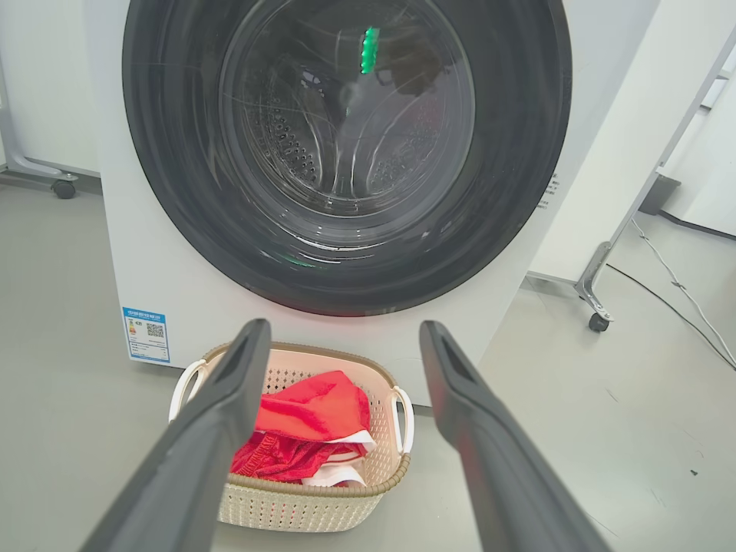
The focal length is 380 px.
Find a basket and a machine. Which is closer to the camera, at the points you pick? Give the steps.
Basket: pixel (268, 505), depth ≈ 42.0 cm
Machine: pixel (346, 139), depth ≈ 47.9 cm
Comparison: 42.0 < 47.9
Closer: basket
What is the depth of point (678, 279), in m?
1.62
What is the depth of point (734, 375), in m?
1.04
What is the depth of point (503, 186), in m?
0.43
